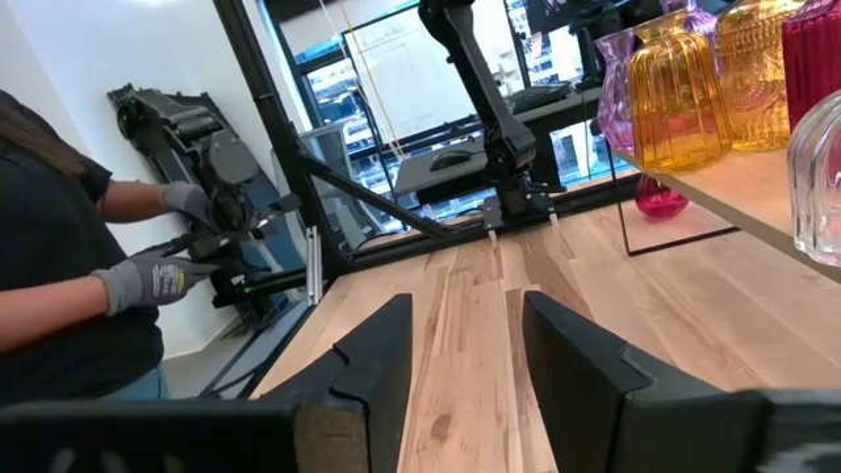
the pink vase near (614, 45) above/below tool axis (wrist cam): 3 in up
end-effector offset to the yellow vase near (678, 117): 7 in to the right, 1 in up, 8 in forward
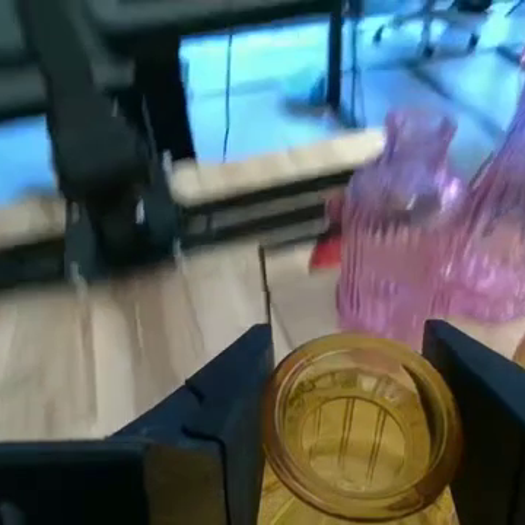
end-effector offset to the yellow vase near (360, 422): 0 in to the right, 0 in down, 1 in back
